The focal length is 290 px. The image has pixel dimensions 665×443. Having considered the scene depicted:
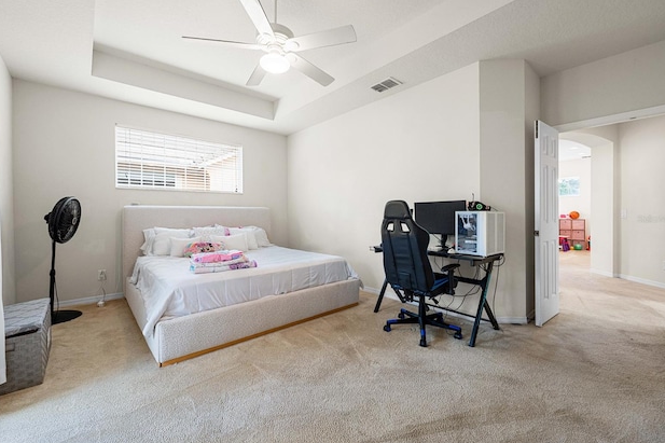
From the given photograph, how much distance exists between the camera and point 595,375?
2032mm

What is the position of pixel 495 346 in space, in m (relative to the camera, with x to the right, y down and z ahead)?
(1.39, 1.06, 2.48)

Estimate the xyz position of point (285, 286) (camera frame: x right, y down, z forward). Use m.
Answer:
(-0.47, 0.64, 2.89)

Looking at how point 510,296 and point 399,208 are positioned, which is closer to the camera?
point 399,208

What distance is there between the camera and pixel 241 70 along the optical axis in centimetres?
364

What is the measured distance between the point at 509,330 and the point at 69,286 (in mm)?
5022

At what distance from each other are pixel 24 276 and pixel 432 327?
4590mm

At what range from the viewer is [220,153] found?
193 inches

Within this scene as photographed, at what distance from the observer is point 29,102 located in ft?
10.9

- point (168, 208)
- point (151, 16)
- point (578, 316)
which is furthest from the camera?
point (168, 208)

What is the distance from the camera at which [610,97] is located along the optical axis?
9.38 ft

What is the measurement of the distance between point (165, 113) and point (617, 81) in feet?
17.9

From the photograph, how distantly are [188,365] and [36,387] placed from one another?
2.97 feet

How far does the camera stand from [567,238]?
28.4 ft

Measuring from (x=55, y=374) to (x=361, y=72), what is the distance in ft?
12.4

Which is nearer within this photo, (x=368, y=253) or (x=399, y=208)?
(x=399, y=208)

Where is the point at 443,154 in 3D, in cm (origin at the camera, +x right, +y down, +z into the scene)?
(126, -76, 329)

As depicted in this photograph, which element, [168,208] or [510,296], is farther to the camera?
[168,208]

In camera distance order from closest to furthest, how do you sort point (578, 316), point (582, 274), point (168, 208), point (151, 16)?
point (151, 16)
point (578, 316)
point (168, 208)
point (582, 274)

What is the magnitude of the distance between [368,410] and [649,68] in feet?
12.5

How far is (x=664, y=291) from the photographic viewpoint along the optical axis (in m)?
4.04

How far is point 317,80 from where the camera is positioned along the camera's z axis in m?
2.78

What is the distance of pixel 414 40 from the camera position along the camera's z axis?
8.99 ft
